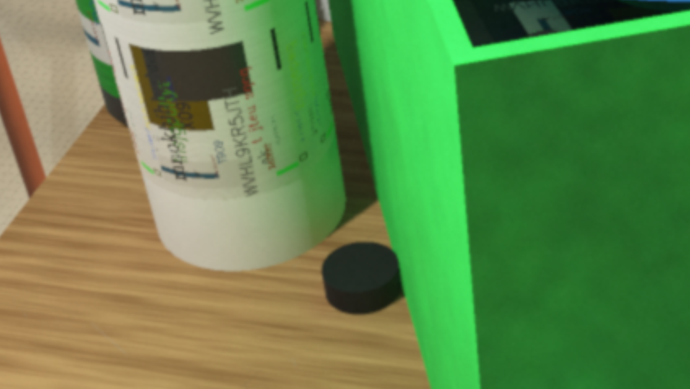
From the camera, how far is point [339, 7], in metres? Number only. Answer: 0.650
Order the cap at pixel [362, 277] and point [358, 127] by distance to the camera: which is closest? Answer: cap at pixel [362, 277]
Need depth of point [241, 183] from the camera. (Unit: metres) Number only. Answer: 0.567
Camera-to-point [362, 10] range, in metres? Number only. Answer: 0.519
Length of the straight line joining point [358, 127] and the cap at pixel [362, 277], in metres? Number only. Answer: 0.129
Report the depth value at point [643, 345]. (Unit: metres) Number only. Answer: 0.358
